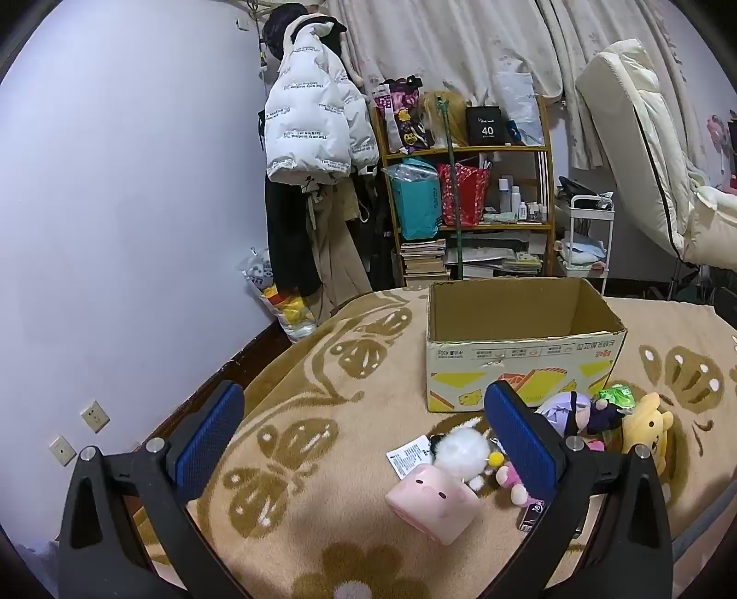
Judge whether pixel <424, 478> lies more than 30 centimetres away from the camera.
No.

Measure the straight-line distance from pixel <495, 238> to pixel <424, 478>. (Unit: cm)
113.4 centimetres.

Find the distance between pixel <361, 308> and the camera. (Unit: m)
0.661 metres.

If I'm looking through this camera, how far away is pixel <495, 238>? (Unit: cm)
112.4 centimetres.

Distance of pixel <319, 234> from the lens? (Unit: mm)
1127 millimetres.

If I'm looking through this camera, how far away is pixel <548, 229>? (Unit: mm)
973 millimetres.

